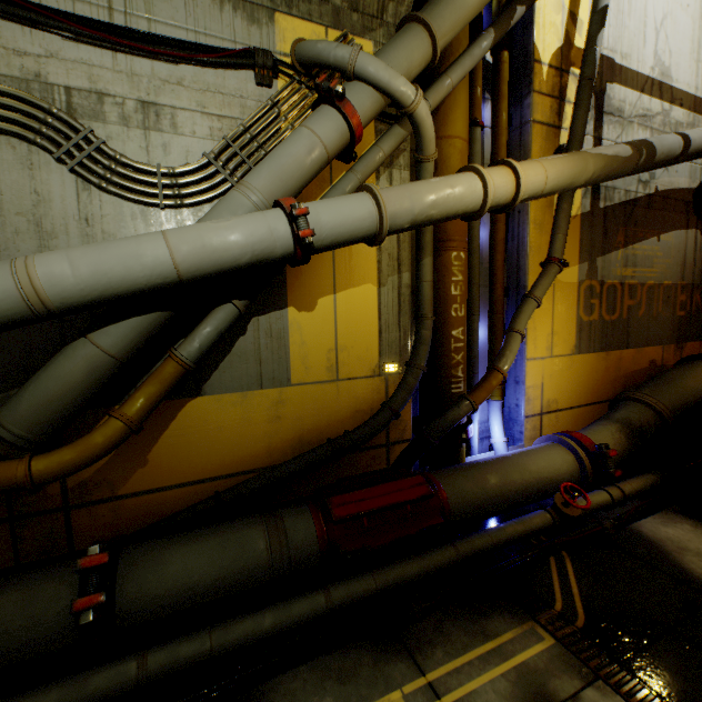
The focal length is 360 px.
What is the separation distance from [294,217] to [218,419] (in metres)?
2.61

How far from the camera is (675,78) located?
745cm

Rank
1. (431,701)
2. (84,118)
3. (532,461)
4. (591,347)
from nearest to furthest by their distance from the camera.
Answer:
(431,701)
(84,118)
(532,461)
(591,347)

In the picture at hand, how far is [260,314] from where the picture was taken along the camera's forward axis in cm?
443

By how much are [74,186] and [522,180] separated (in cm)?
491

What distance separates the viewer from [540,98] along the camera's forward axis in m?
5.98

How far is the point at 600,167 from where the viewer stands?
4.93 metres

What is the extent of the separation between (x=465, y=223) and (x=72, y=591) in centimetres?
606

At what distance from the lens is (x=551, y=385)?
673 centimetres

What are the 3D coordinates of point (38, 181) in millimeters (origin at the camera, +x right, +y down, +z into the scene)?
(-3051, -1653, 3454)

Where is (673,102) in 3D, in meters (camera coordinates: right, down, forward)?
(6.80, -5.23, 7.50)

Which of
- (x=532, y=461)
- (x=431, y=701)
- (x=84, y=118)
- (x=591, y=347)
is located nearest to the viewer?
(x=431, y=701)

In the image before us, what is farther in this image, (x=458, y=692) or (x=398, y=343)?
(x=398, y=343)

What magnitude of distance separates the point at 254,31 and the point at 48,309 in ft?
12.7

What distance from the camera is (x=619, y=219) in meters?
7.11

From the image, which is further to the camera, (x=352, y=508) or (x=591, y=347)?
(x=591, y=347)

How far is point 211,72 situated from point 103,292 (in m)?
2.94

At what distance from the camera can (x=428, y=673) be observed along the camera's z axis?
2.87 meters

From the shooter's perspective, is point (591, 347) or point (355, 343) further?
point (591, 347)

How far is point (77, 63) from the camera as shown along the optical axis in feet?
11.5

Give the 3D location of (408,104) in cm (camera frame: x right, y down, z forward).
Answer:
(66, -283, 408)

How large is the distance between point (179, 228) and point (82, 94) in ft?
6.58

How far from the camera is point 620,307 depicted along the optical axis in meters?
7.37
